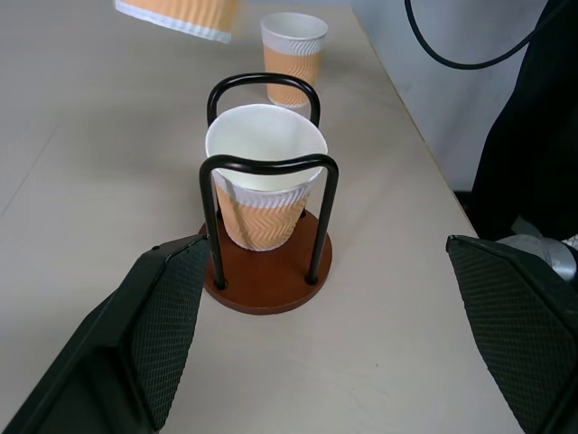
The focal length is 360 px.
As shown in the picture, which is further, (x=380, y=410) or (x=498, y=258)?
(x=380, y=410)

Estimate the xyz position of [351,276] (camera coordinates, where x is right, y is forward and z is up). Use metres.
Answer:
(0.047, 0.268, -0.043)

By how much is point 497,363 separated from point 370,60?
499 mm

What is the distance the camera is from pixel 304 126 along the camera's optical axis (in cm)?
22.3

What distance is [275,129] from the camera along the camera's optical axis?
9.17 inches

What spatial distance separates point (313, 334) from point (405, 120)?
28.1 cm

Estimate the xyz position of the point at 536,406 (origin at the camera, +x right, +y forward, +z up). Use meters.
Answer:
(0.048, 0.068, -0.036)

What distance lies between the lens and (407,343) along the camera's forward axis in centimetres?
24.0

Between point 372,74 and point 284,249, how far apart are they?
1.061ft

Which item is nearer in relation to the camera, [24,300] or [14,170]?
[24,300]

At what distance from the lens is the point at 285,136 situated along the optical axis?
9.20 inches

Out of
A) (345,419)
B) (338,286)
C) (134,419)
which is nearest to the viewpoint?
(134,419)

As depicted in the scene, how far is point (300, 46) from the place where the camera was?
350mm

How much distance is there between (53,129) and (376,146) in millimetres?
330

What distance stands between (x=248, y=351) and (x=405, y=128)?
0.973 feet

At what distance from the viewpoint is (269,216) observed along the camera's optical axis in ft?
0.69

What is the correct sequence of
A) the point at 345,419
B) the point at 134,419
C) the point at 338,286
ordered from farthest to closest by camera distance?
the point at 338,286 > the point at 345,419 > the point at 134,419

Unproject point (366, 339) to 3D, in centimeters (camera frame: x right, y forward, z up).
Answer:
(5.2, 24.0, -8.1)

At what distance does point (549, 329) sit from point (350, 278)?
205 millimetres

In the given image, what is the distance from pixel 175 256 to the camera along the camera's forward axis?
7.9 centimetres

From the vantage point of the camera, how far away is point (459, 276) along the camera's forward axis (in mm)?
99

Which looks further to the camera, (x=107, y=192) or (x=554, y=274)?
(x=107, y=192)

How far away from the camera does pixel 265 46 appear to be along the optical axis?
1.204 ft
